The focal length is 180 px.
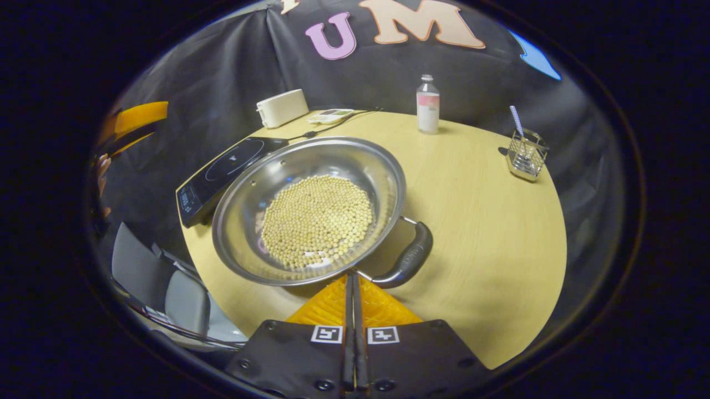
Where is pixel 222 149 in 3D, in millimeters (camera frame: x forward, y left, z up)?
(682, 698, 322)

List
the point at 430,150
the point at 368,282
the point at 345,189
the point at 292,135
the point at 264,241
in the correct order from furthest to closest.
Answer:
1. the point at 292,135
2. the point at 430,150
3. the point at 345,189
4. the point at 264,241
5. the point at 368,282

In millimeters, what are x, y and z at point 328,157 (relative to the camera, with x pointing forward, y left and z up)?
(289, 48, 90)

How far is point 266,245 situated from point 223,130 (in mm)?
945

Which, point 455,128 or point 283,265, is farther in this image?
point 455,128

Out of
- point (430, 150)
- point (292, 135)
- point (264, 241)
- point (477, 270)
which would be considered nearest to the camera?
point (477, 270)

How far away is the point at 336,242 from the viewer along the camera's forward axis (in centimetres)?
22.1

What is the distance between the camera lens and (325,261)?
0.21 metres

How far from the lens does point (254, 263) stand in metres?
0.18

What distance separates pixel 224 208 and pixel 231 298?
6.32 inches

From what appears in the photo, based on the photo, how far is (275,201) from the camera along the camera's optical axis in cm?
27.4

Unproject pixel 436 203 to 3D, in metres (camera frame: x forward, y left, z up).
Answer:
(0.261, -0.127, 0.002)

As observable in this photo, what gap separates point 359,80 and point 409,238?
2.265 feet

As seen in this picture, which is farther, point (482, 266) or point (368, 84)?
point (368, 84)

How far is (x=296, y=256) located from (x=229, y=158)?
15.89 inches

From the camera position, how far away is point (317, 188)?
283mm

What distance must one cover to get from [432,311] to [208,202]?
17.29 inches

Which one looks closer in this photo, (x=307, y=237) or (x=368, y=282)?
(x=368, y=282)

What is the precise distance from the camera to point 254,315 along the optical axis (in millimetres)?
166

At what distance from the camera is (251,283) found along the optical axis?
0.661 feet

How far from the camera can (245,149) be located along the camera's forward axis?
40.8cm

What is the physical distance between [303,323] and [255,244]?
0.614 ft

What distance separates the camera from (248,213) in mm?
248
